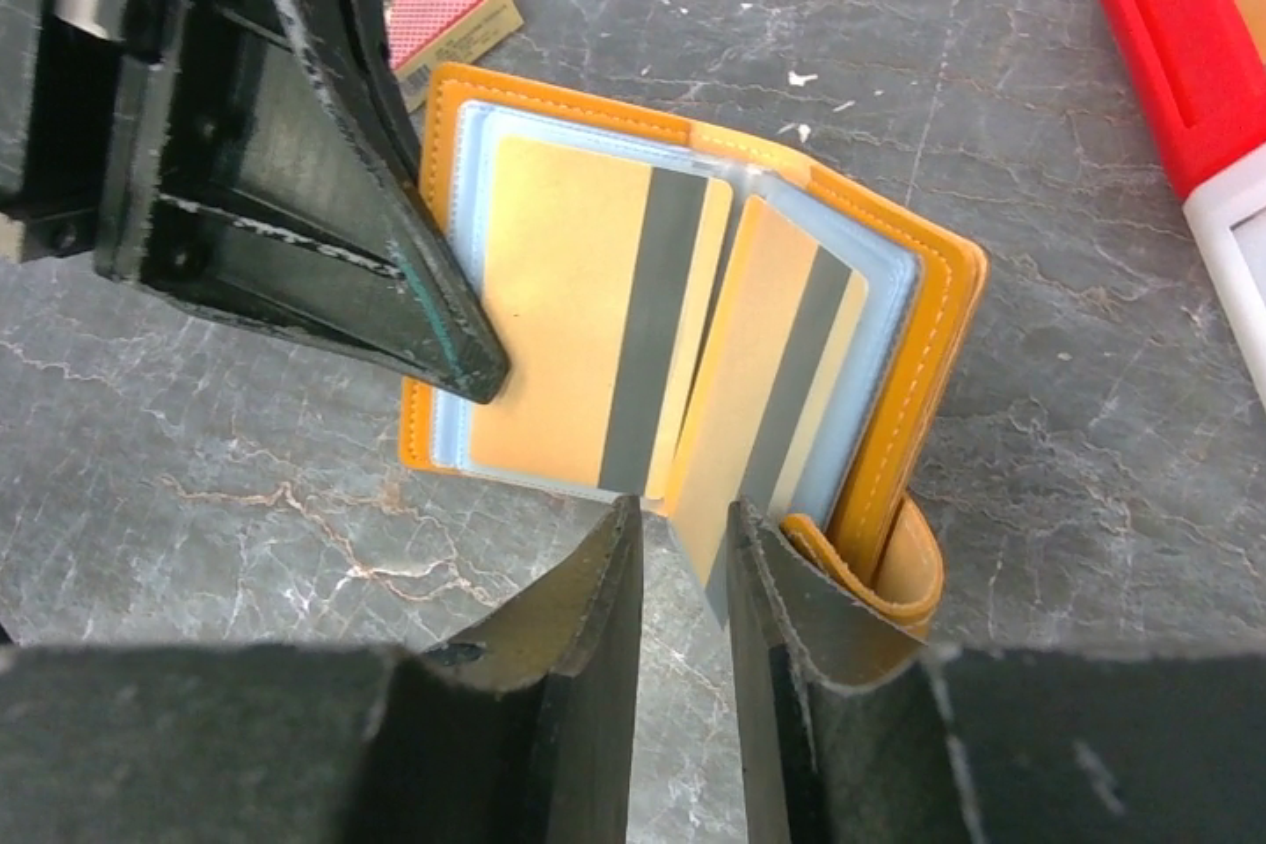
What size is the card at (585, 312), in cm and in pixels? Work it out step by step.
True size ≈ 8.3 cm
Opposite edges: (550, 479), (618, 159)
Size in the image = sqrt((618 - 550)^2 + (479 - 159)^2) = 327 px
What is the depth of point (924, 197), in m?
0.256
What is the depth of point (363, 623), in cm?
25.4
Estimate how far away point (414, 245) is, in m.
0.171
